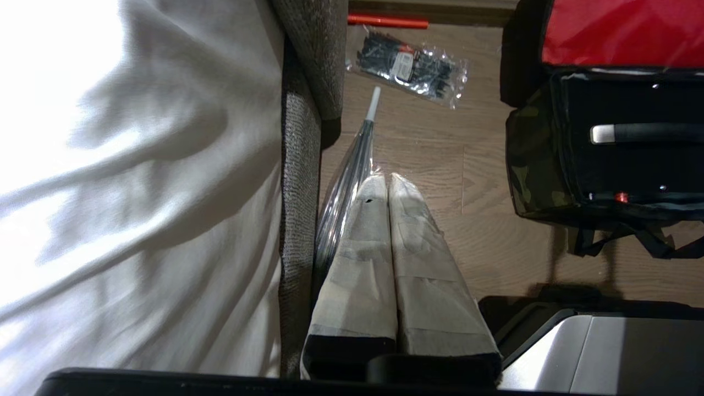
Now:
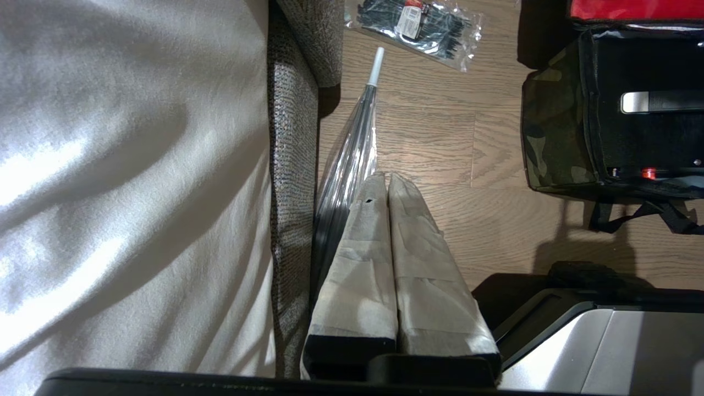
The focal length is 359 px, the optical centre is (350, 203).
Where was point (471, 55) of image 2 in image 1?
[458, 95]
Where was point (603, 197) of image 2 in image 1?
[585, 223]
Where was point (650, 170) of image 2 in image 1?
[622, 195]
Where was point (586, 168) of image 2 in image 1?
[564, 191]
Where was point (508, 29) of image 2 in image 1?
[491, 73]
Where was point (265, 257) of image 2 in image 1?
[275, 256]
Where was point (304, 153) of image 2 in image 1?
[309, 174]
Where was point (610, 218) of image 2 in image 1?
[593, 242]
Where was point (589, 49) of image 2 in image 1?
[559, 89]
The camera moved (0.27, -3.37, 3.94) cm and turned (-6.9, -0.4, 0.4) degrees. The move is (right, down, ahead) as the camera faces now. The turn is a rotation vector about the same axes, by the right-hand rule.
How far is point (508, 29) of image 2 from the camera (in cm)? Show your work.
Match in image 1: (491, 73)
Lens distortion: small
With the camera's turn undone = (491, 73) rotated by (6.9, 0.4, -0.4) degrees = (500, 20)
Shift in y = 20 - 29 = -9 px, too small to triangulate
Depth by eye ≈ 60.3 cm
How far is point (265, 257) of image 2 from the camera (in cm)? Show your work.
Match in image 1: (275, 256)
Lens distortion: small
With the camera's turn undone = (275, 256) rotated by (6.9, 0.4, -0.4) degrees = (279, 213)
Shift in y = 213 - 257 = -44 px
Pixels from centre = 213 - 203 = 10 px
Depth = (focal length × move down - pixels from centre × move ahead) / shift = (359 × (-3.37) - 10 × 3.94) / (-44) = (-1209.83 - 39.4) / (-44) = -1249.23 / (-44) = 28.4 cm
